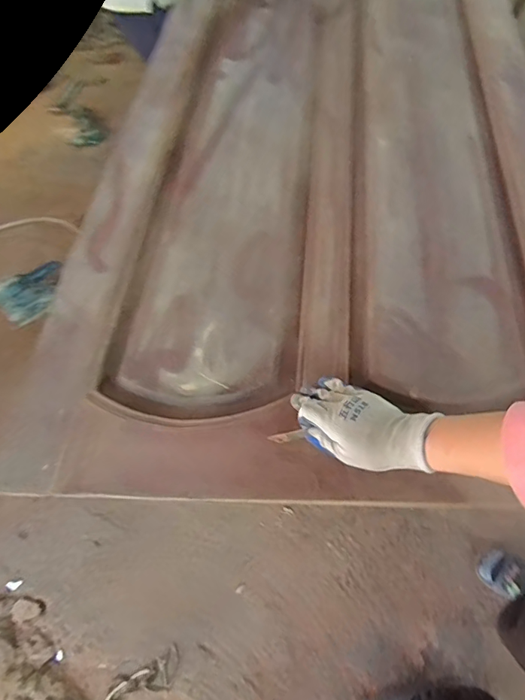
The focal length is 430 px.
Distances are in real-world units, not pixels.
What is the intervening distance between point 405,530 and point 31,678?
37.63 inches

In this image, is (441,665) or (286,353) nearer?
(286,353)

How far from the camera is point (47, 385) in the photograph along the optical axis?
0.647 m

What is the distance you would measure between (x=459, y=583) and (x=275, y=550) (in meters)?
0.481

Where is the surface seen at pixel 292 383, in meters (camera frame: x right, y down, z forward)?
(0.045, 0.042, 0.599)

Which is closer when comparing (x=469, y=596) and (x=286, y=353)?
(x=286, y=353)

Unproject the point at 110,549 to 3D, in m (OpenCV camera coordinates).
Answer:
(-0.385, 0.519, 1.296)

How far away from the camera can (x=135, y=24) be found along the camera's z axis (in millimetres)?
1131

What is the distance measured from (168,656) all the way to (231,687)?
0.169m

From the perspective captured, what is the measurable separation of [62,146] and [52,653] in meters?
1.895

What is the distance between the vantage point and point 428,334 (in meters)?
0.602

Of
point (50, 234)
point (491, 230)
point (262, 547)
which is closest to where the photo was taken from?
point (491, 230)

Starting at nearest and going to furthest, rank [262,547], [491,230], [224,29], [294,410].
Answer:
[294,410], [491,230], [224,29], [262,547]

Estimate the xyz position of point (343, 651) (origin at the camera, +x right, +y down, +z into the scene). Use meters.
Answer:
(0.207, 0.719, 1.102)

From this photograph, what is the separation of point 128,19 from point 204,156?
641mm

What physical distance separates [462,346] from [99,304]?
0.541m

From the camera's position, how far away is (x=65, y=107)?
2.040 m

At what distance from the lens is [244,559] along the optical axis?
1216mm

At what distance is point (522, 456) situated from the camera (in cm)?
33.3

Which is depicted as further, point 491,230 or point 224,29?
point 224,29

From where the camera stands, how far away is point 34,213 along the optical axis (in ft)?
6.527

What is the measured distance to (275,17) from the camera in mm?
1034

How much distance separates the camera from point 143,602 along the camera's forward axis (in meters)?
1.232
